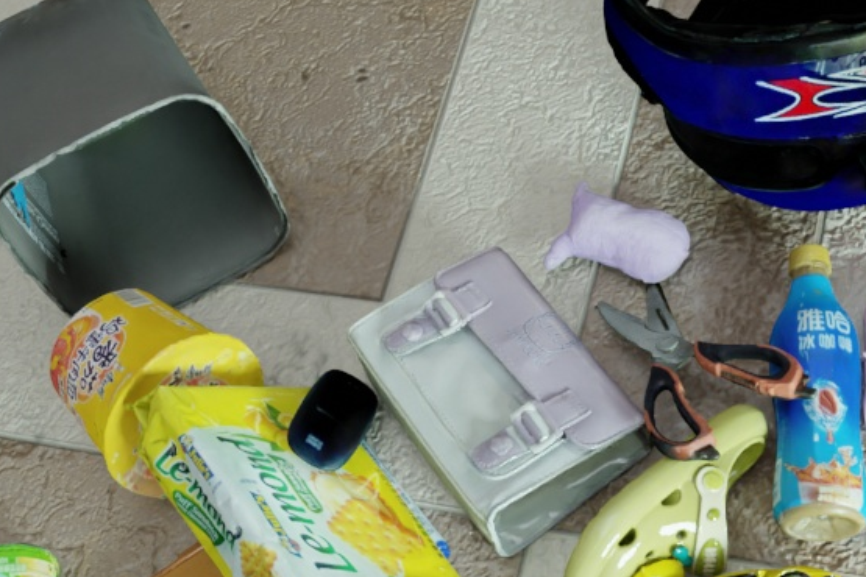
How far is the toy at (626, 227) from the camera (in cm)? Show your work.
Opposite edges: (565, 227), (681, 266)
Physical size ≈ 9.5 cm
Size in the image = √((681 − 565)² + (266 − 227)²) = 122 px
Focal length ≈ 1430 px
Distance = focal length × physical size ÷ size in the image = 1430 × 9.5 ÷ 122 = 111.4 cm
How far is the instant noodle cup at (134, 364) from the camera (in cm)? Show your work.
Opposite edges: (245, 343), (118, 484)
Physical size ≈ 14.5 cm
Size in the image = √((245 − 118)² + (484 − 343)²) = 190 px
Distance = focal length × physical size ÷ size in the image = 1430 × 14.5 ÷ 190 = 109.1 cm
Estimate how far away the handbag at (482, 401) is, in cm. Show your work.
Opposite edges: (420, 282), (585, 502)
Physical size ≈ 20.1 cm
Size in the image = √((585 − 420)² + (502 − 282)²) = 275 px
Distance = focal length × physical size ÷ size in the image = 1430 × 20.1 ÷ 275 = 104.5 cm
